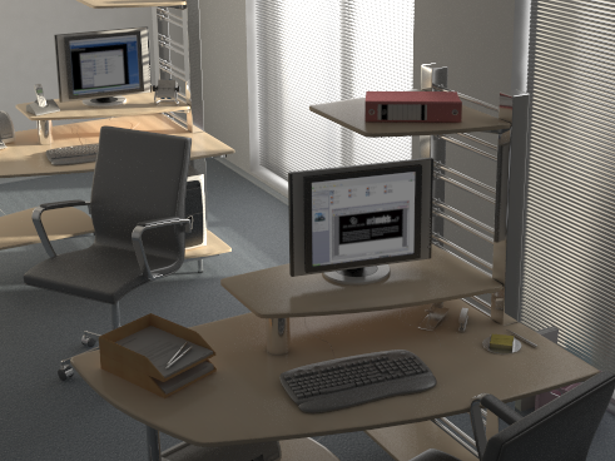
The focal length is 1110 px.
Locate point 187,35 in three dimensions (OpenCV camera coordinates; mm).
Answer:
(-658, -1067, 6031)

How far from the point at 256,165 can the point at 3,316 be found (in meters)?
2.48

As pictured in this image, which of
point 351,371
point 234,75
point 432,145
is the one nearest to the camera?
point 351,371

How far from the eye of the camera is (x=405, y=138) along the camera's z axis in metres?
6.02

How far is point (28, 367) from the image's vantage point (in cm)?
524

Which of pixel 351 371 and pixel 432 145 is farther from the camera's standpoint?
pixel 432 145

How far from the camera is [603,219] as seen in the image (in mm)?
4736

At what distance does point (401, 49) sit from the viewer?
5845 mm

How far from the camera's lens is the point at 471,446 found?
4.57 meters

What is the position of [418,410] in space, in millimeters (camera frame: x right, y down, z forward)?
(339, 543, 3416)

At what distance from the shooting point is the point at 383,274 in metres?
3.94

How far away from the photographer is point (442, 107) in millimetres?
3651

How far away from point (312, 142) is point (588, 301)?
2.51 meters

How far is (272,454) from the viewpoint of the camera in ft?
12.8

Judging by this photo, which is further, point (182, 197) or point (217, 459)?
point (182, 197)

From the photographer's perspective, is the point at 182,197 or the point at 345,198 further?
the point at 182,197

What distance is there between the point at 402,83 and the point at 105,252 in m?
1.85

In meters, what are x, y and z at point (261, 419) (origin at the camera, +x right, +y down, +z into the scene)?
(-0.14, 0.56, 3.38)

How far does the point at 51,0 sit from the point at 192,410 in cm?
478

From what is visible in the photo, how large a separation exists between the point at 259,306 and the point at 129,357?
0.47 meters

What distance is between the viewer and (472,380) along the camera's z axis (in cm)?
358

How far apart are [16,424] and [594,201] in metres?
2.63

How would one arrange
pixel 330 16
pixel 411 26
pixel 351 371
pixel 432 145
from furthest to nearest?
1. pixel 330 16
2. pixel 411 26
3. pixel 432 145
4. pixel 351 371
